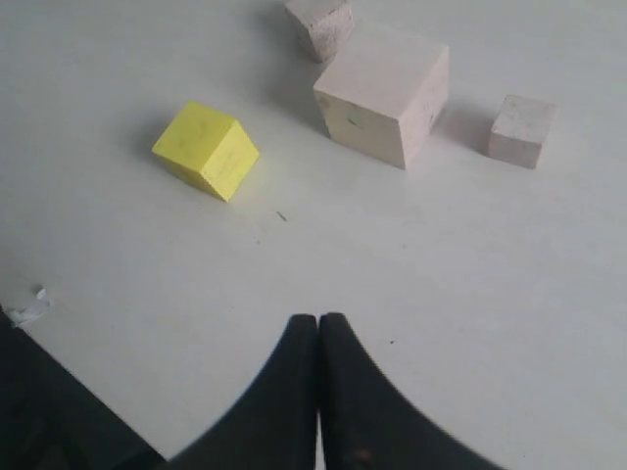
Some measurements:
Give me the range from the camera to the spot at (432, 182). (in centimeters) 42.4 cm
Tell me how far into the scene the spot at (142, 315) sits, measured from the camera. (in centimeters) 44.2 cm
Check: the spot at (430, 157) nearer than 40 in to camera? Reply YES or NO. YES
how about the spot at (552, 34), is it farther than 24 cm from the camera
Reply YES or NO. YES
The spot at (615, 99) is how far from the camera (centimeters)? 41.5 cm
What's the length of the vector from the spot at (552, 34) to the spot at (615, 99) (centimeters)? 9.0 cm
